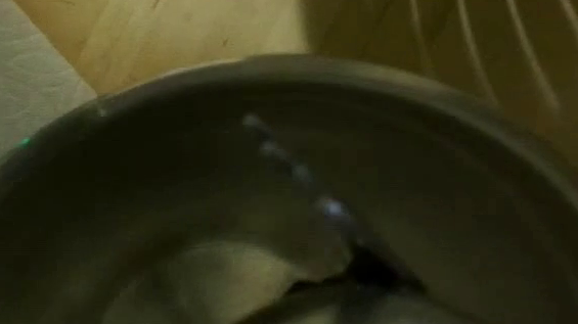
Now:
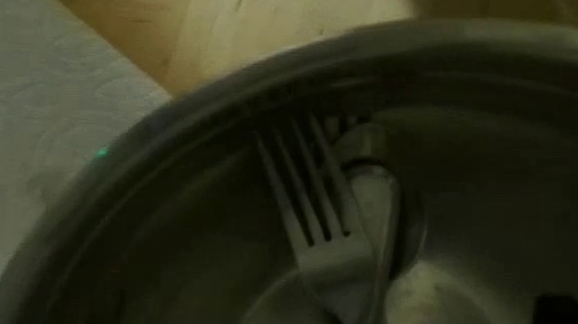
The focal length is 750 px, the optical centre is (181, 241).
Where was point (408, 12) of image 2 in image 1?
[302, 42]
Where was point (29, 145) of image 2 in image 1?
out of view
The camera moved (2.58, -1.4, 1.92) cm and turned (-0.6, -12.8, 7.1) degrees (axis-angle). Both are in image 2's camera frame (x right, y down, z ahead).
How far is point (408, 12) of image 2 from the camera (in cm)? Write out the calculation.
Match in image 1: (302, 42)
Lens distortion: small
Corrected for the turn = (302, 42) rotated by (0.6, 12.8, -7.1) degrees = (455, -4)
Parallax in x = 455 - 408 = 47 px
Pixels from centre = 455 - 181 = 274 px
Depth = (focal length · move right - pixels from centre · move ahead) / parallax = (750 · 2.58 - 274 · 1.92) / 47 = (1935 - 526.08) / 47 = 1408.92 / 47 = 30.0 cm
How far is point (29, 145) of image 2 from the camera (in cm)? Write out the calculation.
Match in image 1: out of view, so can't triangulate
Depth by eye ≈ 32.2 cm
